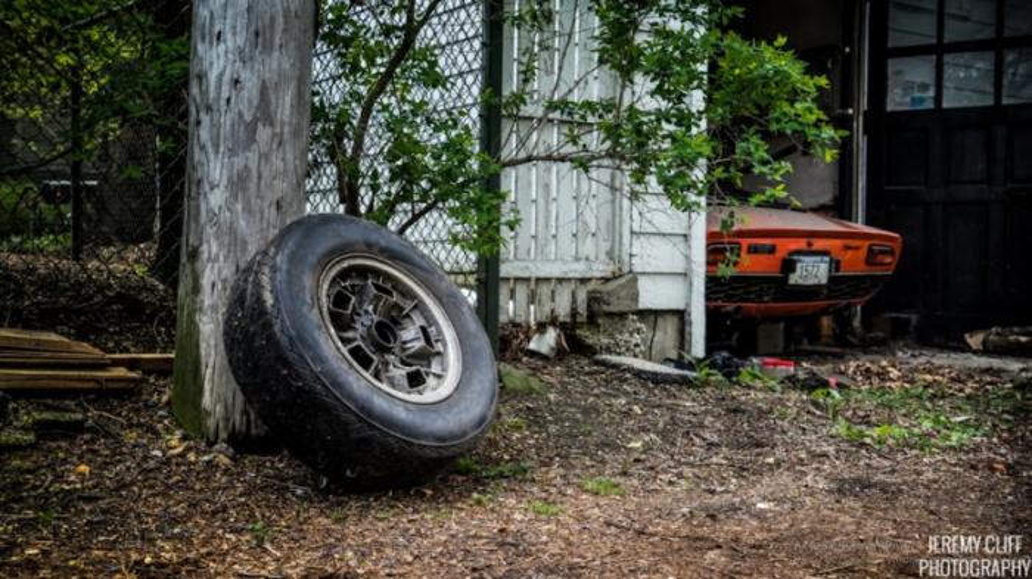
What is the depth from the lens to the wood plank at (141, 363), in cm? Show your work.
Edge pixels: (111, 363), (173, 363)
Real span parallel to the image plane: about 28.0 cm
Span in pixels = 173 - 111 = 62 px
Focal length: about 940 px
Depth = focal length * real span / span in pixels = 940 * 28.0 / 62 = 424.5 cm
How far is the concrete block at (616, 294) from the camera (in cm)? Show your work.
Edge pixels: (586, 294), (639, 294)
Real span parallel to the image plane: about 34.6 cm
Span in pixels = 639 - 586 = 53 px
Depth = focal length * real span / span in pixels = 940 * 34.6 / 53 = 613.7 cm
